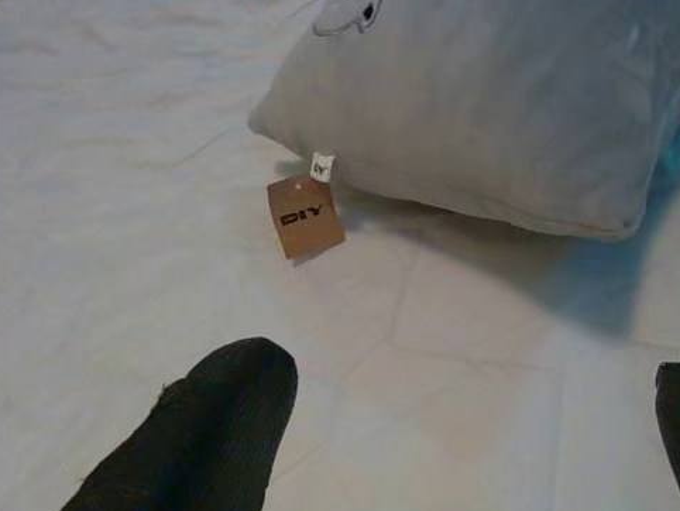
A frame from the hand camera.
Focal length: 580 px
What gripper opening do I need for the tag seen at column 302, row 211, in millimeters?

36 millimeters.

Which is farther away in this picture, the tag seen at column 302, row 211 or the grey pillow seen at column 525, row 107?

The tag.

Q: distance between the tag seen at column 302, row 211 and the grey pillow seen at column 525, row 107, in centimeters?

15.6 centimeters.

